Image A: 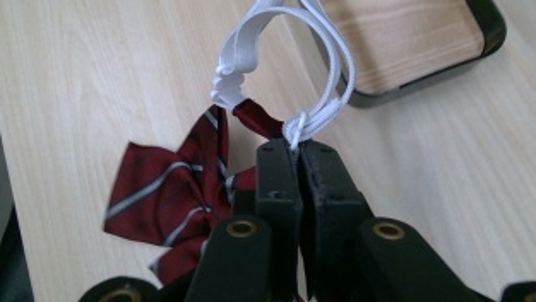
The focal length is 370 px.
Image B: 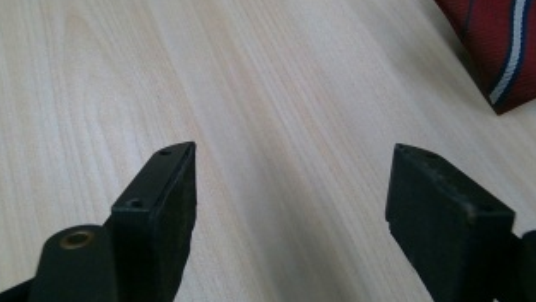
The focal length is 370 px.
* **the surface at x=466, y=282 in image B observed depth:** 0.073 meters
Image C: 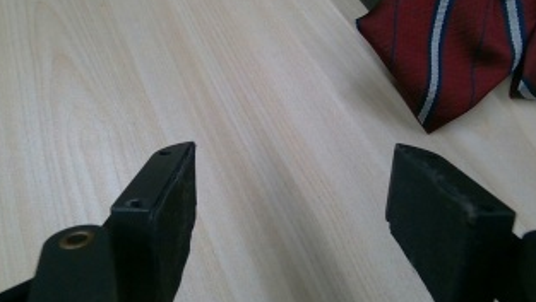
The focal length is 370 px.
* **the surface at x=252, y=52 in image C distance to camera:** 0.193 meters
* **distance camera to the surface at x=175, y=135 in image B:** 0.157 meters
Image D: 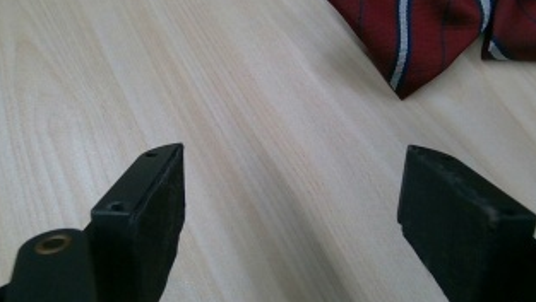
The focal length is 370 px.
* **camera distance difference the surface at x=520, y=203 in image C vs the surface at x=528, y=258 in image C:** 0.098 meters
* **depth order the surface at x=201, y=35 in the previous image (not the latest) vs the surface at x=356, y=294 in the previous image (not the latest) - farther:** the surface at x=201, y=35 in the previous image (not the latest)
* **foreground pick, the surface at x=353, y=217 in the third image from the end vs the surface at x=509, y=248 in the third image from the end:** the surface at x=509, y=248 in the third image from the end
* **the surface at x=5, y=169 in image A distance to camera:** 0.319 meters
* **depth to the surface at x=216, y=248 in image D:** 0.154 meters
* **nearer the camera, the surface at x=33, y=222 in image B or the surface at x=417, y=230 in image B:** the surface at x=417, y=230 in image B
